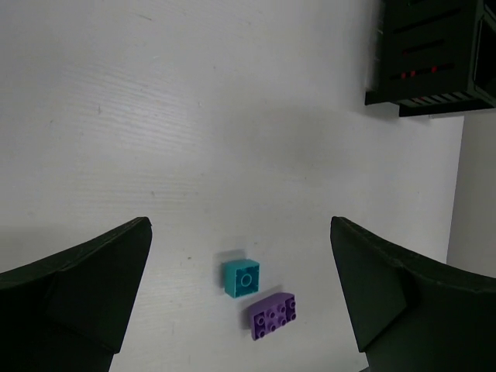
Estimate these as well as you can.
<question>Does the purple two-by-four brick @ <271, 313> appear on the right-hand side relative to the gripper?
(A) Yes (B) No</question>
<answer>A</answer>
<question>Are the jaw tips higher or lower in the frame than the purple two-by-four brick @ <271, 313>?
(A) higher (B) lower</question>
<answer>A</answer>
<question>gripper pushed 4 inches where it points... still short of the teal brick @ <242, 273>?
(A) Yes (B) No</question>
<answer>B</answer>
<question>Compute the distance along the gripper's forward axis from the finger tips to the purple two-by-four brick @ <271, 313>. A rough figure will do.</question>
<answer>1 inch.</answer>
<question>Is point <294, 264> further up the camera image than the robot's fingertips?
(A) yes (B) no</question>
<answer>B</answer>
